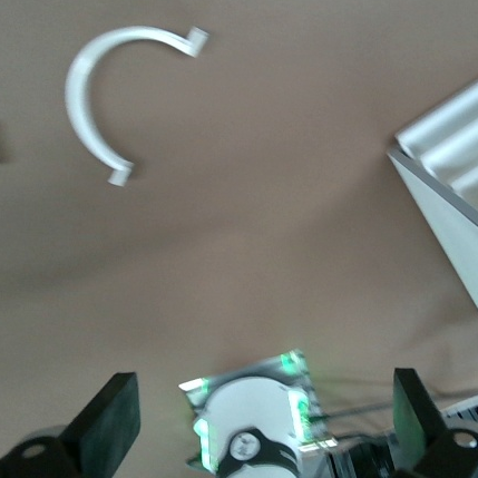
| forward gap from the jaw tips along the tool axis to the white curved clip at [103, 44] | 11.8 in |
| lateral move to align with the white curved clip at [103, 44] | left 7.5 in |
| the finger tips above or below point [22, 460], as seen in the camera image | above |
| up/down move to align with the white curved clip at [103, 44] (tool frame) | up 8.5 in |
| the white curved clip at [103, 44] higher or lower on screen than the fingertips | higher |
